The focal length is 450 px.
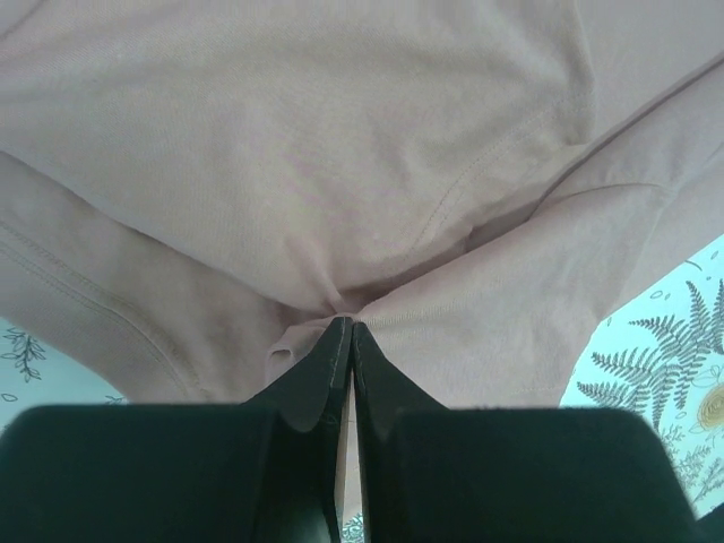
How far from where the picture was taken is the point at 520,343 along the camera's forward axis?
8.83 inches

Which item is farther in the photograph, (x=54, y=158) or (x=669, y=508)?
(x=54, y=158)

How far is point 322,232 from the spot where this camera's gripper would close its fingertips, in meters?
0.046

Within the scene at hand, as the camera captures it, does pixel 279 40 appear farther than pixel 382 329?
No

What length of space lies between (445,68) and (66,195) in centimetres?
14.4

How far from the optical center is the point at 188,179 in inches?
6.16

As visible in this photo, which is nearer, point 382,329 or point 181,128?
point 181,128

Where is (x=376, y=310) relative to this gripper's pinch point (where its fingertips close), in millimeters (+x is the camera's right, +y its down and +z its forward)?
(11, -4, 27)

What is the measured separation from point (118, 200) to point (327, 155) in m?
0.076

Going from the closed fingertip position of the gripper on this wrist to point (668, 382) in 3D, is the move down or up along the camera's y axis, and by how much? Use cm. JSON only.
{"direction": "down", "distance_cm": 5.2}

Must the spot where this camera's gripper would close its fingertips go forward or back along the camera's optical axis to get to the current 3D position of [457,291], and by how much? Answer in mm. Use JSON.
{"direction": "forward", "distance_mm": 38}

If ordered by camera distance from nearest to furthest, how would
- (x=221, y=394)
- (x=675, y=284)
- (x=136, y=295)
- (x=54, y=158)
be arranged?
(x=54, y=158), (x=136, y=295), (x=221, y=394), (x=675, y=284)

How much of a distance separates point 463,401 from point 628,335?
0.117 m

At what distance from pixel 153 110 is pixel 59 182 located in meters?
0.040

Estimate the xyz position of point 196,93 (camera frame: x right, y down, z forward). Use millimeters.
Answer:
(-54, -63, 152)

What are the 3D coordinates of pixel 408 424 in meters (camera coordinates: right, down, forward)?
(0.004, 0.011, 0.032)

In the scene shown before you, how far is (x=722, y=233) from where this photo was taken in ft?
0.813

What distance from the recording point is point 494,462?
1.18 inches

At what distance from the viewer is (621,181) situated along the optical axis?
20.5 cm

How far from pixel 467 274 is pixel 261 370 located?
98 mm

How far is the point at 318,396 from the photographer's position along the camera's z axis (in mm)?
82

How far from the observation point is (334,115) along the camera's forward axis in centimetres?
16.6

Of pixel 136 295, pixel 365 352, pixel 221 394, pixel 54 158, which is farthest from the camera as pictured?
pixel 221 394

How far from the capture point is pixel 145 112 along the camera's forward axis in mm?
149

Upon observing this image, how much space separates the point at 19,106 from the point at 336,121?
103 millimetres

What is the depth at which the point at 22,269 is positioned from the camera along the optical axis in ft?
0.490

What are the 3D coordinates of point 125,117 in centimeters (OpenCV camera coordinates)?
(-7.7, -5.3, 14.8)
